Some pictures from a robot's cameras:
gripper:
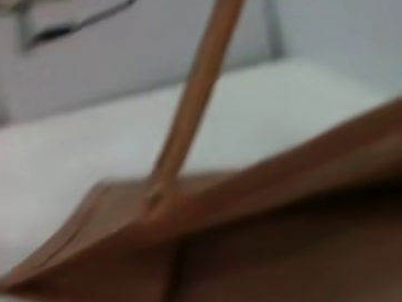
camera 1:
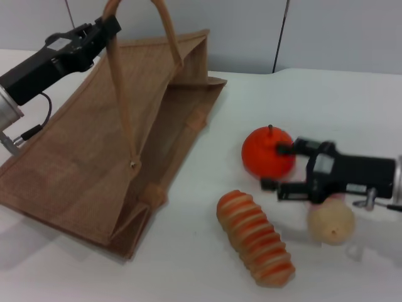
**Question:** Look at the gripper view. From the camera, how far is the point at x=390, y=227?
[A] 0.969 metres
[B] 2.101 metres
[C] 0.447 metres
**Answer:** [C]

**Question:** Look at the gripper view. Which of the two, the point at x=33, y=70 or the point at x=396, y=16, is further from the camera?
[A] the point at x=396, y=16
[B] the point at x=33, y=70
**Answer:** [B]

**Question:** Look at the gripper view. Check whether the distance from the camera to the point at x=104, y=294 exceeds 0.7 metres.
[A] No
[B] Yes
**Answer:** [A]

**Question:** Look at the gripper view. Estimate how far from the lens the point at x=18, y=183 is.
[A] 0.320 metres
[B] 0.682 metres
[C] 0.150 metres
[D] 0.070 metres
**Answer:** [B]

